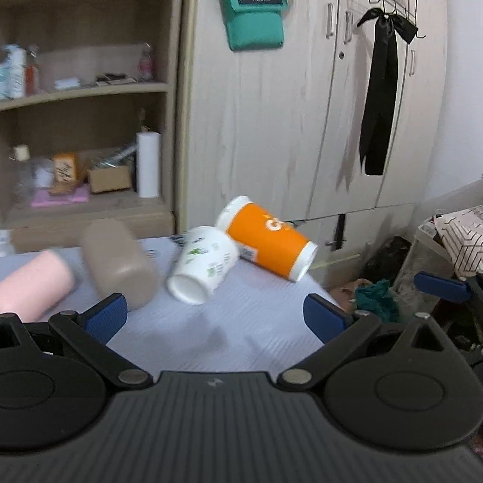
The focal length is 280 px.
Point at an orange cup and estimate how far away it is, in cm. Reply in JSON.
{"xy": [268, 241], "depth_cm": 37.2}
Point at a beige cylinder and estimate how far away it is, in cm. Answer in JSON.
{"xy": [119, 265], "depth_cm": 27.9}
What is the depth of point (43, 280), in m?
0.269
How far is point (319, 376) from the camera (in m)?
0.058
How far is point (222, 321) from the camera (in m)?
0.311
